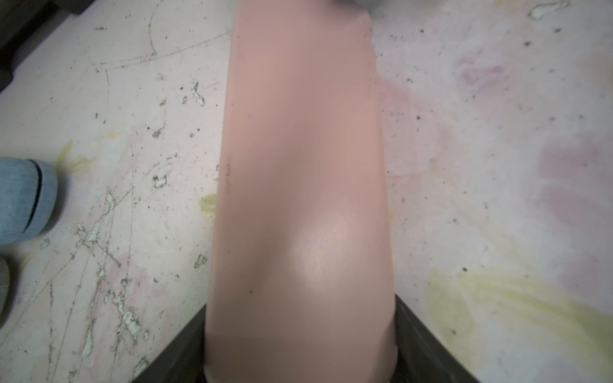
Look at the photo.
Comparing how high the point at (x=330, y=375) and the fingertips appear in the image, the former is lower.
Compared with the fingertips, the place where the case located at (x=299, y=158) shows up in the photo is higher.
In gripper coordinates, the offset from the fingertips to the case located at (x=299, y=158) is 0 cm left, 6 cm up and 2 cm forward.
